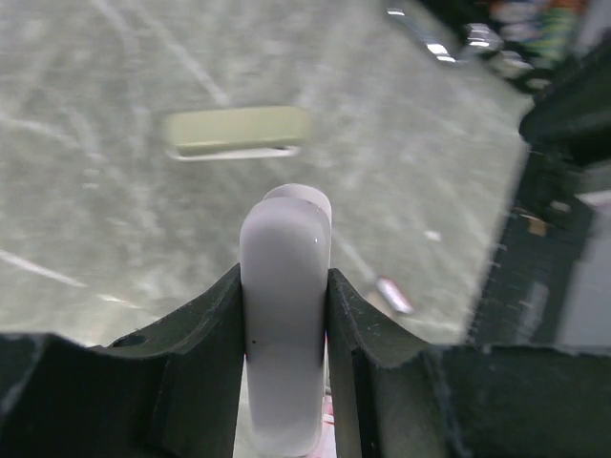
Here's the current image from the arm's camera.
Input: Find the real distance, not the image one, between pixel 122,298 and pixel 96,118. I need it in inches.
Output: 5.4
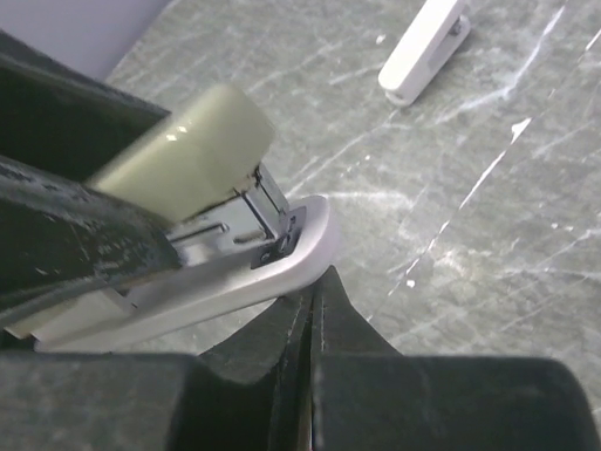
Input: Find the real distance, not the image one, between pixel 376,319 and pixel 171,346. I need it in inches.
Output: 8.4
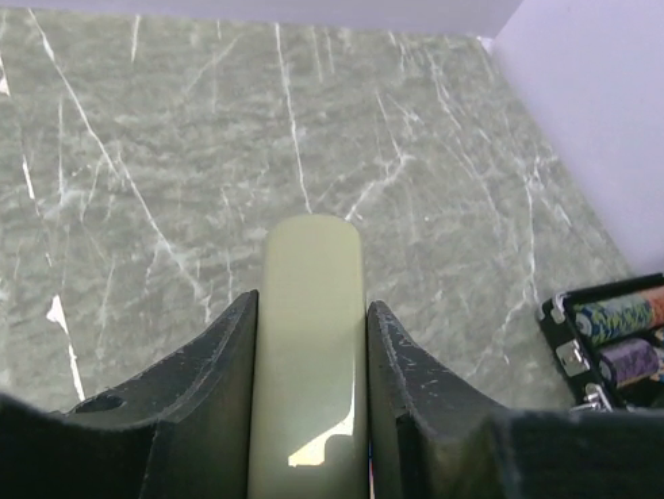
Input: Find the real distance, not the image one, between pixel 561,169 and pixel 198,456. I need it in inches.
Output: 27.1
